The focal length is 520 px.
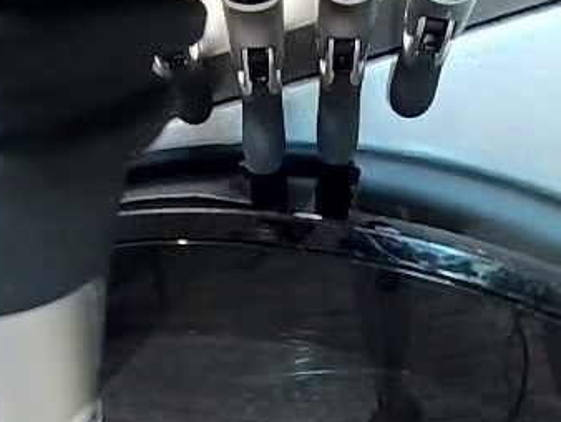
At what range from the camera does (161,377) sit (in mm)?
247

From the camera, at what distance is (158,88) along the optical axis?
0.07m

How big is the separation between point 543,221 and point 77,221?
0.16 m

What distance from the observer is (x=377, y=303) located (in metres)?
0.19

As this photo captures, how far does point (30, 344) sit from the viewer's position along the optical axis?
0.07 meters

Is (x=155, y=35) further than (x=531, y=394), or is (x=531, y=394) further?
(x=531, y=394)

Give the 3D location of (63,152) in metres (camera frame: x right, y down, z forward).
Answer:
(-0.024, -0.006, 0.058)

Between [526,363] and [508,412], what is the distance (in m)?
0.04

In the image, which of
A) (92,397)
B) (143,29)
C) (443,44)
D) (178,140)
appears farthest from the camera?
(178,140)

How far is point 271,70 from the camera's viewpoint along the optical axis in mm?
152

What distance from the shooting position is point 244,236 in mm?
186

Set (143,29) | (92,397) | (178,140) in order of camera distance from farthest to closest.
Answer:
(178,140) > (92,397) > (143,29)

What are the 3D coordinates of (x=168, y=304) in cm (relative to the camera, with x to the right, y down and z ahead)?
(-4.6, 3.9, 21.6)

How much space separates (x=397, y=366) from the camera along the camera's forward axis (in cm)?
21.5

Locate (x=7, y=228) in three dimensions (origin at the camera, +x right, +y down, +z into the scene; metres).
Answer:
(-0.031, 0.002, 0.061)

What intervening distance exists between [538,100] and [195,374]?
18.3 centimetres

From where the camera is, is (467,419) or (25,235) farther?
(467,419)

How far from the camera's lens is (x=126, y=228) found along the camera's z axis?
0.643 ft

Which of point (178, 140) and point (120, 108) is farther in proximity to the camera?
point (178, 140)

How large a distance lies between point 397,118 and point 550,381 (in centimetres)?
11.9

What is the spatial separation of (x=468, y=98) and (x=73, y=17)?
0.14 metres

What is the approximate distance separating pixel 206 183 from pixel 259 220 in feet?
0.09

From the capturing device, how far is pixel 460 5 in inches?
4.75
